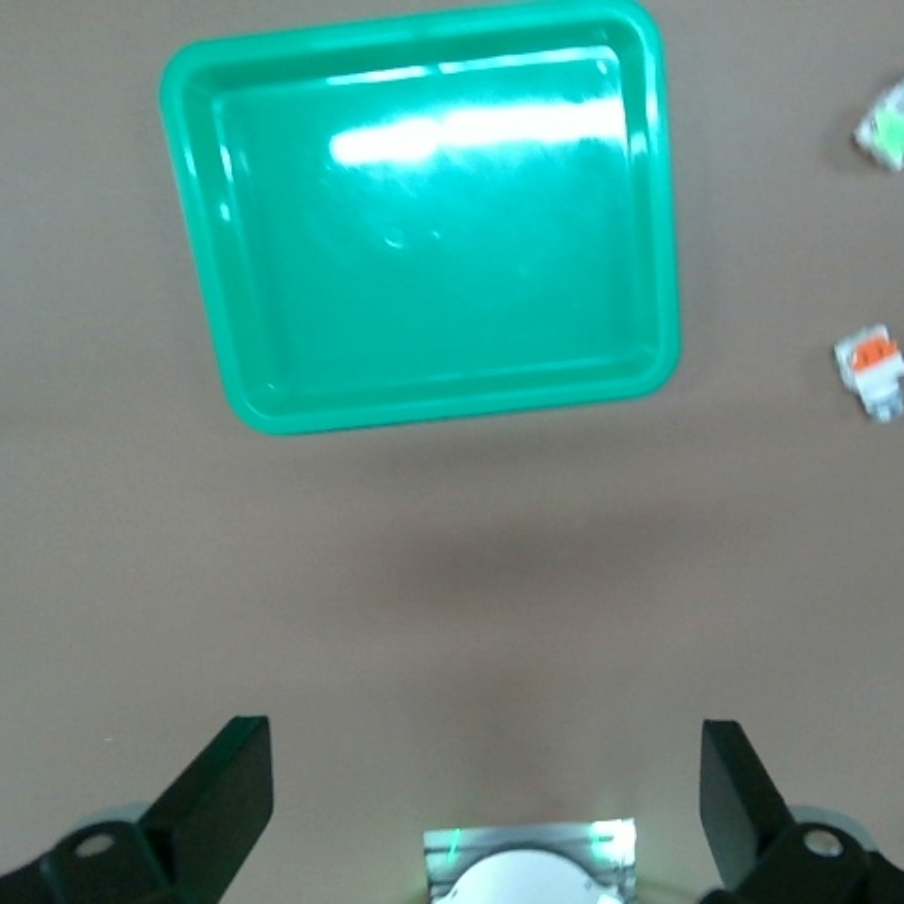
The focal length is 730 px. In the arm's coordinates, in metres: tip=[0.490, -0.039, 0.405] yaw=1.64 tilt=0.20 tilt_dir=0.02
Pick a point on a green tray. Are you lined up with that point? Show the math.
Green tray: pixel (426, 198)
Spot straight below the gripper: (525, 395)
Gap right in the image ≈ -0.068 m
Gap up in the image ≈ 0.138 m
Image right, in the arm's axes = (cos(yaw), sin(yaw)) = (cos(1.64), sin(1.64)) = (-0.069, 0.998)
Image up, in the arm's axes = (-sin(yaw), cos(yaw)) = (-0.998, -0.069)
Move = gap right × image right + gap up × image up = -0.068 × (-0.069, 0.998) + 0.138 × (-0.998, -0.069) = (-0.133, -0.077) m
Goal = tip + move = (0.490, -0.039) + (-0.133, -0.077) = (0.357, -0.116) m
Length of the move = √((-0.133)² + (-0.077)²) = 0.154 m
Lined up (within 0.02 m)? 0.154 ≥ 0.02, so no
